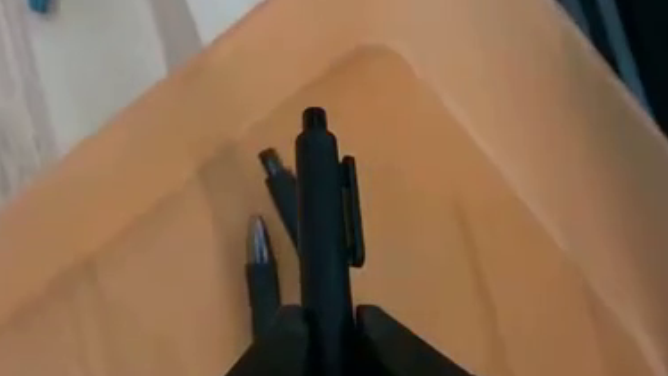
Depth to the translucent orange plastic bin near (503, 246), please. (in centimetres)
Approx. 21.2 cm
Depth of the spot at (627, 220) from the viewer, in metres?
Approx. 0.214 m
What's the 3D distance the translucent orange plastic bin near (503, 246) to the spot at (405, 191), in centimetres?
Approx. 4.0 cm
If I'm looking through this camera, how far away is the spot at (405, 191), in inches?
Approx. 8.3 in
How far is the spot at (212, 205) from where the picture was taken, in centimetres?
Approx. 20.1 cm
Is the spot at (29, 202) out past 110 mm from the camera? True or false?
True
